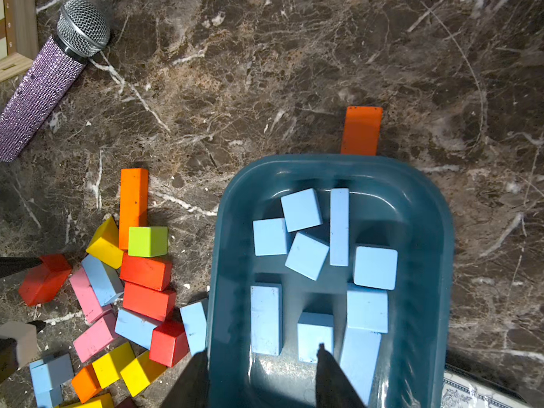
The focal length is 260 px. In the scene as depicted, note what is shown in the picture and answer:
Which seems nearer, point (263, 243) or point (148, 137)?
point (263, 243)

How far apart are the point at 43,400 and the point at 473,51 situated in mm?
597

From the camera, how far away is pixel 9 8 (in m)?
0.342

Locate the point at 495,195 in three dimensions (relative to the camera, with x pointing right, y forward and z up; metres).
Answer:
(0.180, 0.222, 0.006)

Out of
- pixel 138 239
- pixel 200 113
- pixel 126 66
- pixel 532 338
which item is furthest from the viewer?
pixel 126 66

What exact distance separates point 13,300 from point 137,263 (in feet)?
0.819

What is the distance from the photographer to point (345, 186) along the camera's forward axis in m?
0.243

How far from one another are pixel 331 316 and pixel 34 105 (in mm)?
429

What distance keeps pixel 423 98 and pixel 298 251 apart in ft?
0.545

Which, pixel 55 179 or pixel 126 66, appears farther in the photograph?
pixel 55 179

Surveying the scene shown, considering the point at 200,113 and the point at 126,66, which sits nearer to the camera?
the point at 200,113

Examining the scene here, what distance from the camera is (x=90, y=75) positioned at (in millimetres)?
340

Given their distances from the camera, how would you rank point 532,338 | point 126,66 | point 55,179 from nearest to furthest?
point 532,338 < point 126,66 < point 55,179

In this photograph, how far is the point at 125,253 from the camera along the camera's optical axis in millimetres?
295

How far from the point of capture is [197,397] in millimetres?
74

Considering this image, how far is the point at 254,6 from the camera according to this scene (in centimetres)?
28.5

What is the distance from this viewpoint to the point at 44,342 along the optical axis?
34.1cm

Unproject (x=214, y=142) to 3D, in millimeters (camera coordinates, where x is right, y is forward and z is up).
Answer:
(-65, 289, 63)

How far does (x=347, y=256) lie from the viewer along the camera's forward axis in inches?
8.62

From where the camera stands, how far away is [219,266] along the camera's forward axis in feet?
0.698

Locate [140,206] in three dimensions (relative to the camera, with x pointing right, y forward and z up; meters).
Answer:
(-0.154, 0.296, -0.003)

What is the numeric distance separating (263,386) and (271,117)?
25.7cm

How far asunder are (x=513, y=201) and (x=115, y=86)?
0.430 meters
